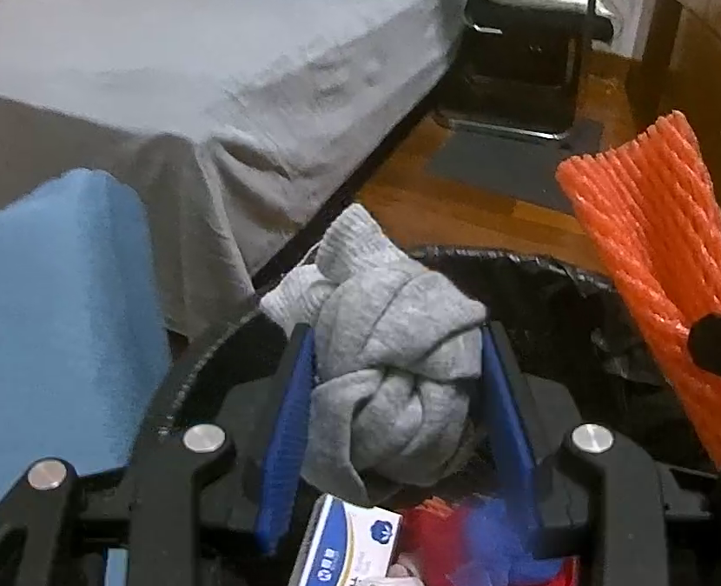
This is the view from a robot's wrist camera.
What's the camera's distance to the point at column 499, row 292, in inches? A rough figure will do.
15 inches.
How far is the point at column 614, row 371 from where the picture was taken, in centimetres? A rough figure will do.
32 centimetres.
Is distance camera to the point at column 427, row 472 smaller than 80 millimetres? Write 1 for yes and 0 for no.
0
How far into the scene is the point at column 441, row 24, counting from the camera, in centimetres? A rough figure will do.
163 centimetres.
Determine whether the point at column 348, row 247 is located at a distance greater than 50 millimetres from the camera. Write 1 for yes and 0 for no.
1
